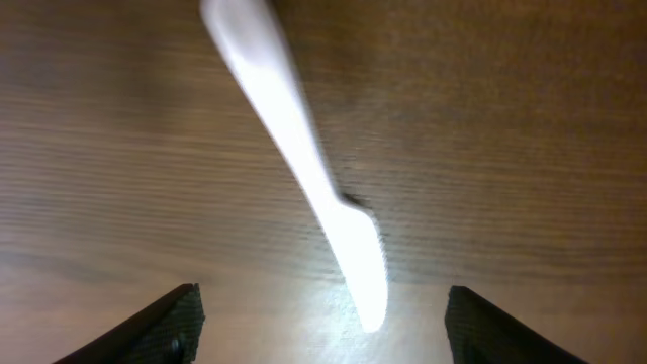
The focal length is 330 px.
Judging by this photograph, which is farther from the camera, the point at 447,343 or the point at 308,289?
the point at 447,343

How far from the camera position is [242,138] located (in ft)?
0.46

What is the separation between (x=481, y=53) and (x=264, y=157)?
0.10m

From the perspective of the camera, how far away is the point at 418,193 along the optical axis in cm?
15.9

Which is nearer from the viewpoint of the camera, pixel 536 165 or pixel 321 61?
pixel 321 61

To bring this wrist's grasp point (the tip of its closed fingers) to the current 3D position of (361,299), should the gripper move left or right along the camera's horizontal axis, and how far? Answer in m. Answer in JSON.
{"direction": "right", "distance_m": 0.022}

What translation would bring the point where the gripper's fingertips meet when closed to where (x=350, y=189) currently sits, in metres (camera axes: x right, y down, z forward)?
(0.014, -0.031, 0.059)

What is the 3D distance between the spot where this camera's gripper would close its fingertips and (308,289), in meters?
0.08

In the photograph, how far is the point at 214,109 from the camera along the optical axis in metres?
0.14

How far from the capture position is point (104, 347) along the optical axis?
0.196ft

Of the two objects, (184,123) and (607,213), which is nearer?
(184,123)

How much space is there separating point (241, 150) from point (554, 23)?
14.6 cm

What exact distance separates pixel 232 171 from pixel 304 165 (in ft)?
0.10

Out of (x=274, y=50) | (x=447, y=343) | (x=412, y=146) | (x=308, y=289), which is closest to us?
(x=274, y=50)

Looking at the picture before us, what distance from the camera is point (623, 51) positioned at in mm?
148

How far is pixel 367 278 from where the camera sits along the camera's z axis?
17.3 cm

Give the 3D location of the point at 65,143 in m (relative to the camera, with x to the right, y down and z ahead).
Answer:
(-0.104, -0.015, 0.132)

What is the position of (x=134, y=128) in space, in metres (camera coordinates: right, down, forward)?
(-0.076, -0.021, 0.133)

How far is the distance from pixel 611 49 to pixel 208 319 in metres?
0.23

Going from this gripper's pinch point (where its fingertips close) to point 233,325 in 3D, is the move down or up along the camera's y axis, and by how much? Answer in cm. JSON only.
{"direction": "down", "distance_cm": 4.1}

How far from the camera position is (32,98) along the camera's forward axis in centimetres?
12.5

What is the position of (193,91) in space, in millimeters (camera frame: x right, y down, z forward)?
(-51, -36, 131)

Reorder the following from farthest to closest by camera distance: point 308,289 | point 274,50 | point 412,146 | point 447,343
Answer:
1. point 447,343
2. point 308,289
3. point 412,146
4. point 274,50

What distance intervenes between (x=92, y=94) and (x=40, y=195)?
0.167ft

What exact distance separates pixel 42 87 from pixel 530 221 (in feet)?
0.76

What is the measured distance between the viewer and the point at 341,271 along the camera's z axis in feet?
0.56

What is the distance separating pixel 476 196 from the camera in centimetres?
16.4
